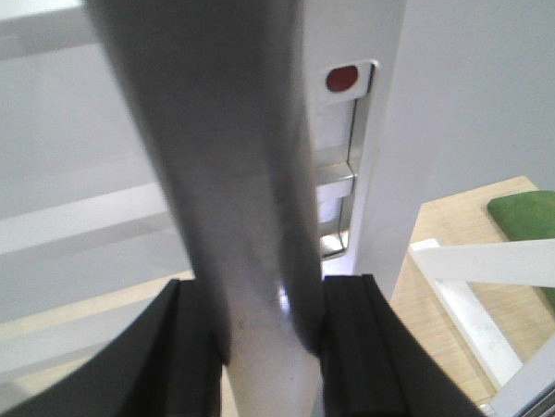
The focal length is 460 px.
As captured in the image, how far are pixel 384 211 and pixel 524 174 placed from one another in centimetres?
127.8

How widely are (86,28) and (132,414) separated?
134mm

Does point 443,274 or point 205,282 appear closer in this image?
point 205,282

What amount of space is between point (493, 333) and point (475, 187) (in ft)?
1.583

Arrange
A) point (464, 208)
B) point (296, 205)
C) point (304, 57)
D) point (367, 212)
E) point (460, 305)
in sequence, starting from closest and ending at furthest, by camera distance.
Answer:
point (296, 205)
point (304, 57)
point (367, 212)
point (460, 305)
point (464, 208)

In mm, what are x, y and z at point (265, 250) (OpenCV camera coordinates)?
(-2, 7, 72)

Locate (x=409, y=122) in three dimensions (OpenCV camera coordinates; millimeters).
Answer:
(63, -41, 220)

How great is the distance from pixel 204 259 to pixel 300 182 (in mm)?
20

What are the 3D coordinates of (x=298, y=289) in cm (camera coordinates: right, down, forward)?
(0.4, 1.5, 8.5)

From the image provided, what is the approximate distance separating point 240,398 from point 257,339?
43 mm

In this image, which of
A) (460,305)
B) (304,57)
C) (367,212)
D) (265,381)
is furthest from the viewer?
(460,305)

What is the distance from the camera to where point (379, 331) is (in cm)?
8.7

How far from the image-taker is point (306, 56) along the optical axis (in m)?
0.180

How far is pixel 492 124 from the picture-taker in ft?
4.932

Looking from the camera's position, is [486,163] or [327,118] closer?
[327,118]

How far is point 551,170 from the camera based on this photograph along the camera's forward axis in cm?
132.3

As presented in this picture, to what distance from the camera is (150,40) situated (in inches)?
1.80

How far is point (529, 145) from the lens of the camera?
1.415 meters

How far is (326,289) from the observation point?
96 millimetres

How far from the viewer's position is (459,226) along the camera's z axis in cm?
124.0

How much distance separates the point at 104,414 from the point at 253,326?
3.1 centimetres

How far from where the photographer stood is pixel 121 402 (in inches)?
2.58
